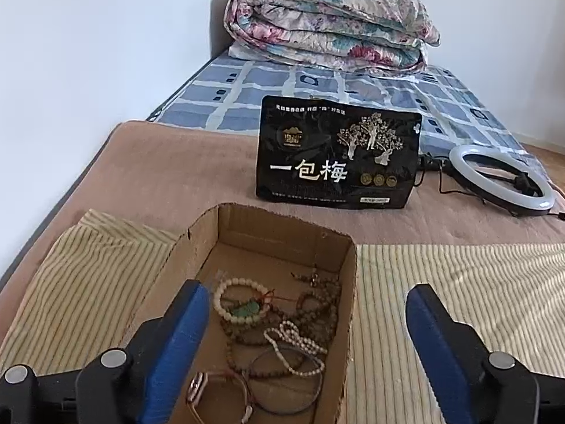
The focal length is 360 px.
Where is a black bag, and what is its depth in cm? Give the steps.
Pixel: (337, 160)
Edges: (257, 146), (419, 162)
Apparent size = sqrt((419 - 257)^2 + (162 - 146)^2) = 163 px
Real size: about 24.1 cm
Depth = focal length * real size / apparent size = 360 * 24.1 / 163 = 53.2 cm
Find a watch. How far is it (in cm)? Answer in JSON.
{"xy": [219, 401], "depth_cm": 26.8}
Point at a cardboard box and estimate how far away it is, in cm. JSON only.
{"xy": [337, 399], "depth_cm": 24.5}
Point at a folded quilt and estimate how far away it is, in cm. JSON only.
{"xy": [332, 21], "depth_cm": 110.9}
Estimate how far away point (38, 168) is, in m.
0.397
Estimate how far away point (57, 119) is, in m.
0.425
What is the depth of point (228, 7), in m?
1.042
